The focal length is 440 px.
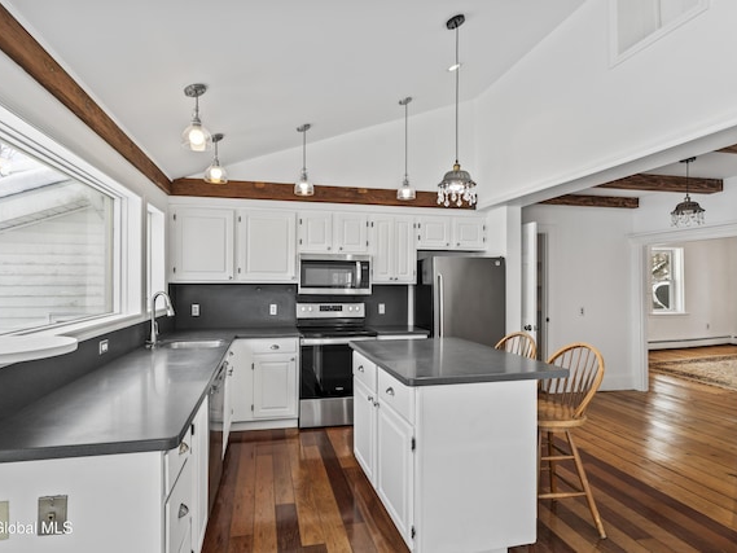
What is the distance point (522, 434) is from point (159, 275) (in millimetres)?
3167

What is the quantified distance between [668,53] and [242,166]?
3.45 m

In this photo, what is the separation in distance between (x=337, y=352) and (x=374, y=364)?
1422mm

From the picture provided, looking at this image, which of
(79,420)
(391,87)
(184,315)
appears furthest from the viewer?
(184,315)

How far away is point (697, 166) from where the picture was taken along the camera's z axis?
4173 millimetres

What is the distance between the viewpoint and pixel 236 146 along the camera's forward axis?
3.80m

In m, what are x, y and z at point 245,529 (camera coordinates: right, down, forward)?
(-0.67, 1.37, 2.36)

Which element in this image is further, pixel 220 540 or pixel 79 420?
pixel 220 540

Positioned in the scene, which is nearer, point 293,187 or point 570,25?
point 570,25

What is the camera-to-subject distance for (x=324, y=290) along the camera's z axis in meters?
4.28

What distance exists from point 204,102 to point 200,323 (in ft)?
7.79

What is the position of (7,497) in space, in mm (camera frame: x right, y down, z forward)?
(-1015, 622, 1202)

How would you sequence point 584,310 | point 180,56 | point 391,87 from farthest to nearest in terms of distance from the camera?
point 584,310 → point 391,87 → point 180,56

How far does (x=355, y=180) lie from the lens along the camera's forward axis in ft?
14.9

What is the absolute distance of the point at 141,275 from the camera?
10.2ft

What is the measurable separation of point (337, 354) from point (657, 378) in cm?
495

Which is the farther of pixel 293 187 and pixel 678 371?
pixel 678 371

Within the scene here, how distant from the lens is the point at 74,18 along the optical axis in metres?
1.61

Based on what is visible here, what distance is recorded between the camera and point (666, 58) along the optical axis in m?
2.45

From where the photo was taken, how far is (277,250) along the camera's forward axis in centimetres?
424

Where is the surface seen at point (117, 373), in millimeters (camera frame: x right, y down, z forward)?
(-1304, 504, 2237)

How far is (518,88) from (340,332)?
2.69 m

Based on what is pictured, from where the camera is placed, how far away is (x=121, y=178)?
271cm
